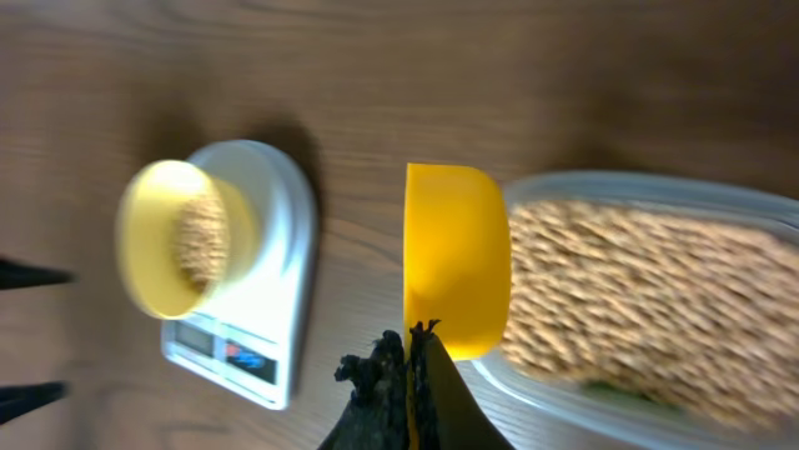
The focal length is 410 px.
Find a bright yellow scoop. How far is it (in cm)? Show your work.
Pixel: (456, 219)
Endpoints: (457, 166), (457, 359)
Size in the image = 359 − 166 = 193 px
Real size ≈ 5.6 cm
Depth = focal length × real size ÷ size in the image = 410 × 5.6 ÷ 193 = 11.9 cm
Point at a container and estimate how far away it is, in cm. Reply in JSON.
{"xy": [642, 423], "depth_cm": 18.6}
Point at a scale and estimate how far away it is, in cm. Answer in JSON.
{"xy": [234, 343], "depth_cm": 35.7}
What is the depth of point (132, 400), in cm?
44.7
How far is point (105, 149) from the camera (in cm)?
48.6
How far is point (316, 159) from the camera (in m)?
0.351
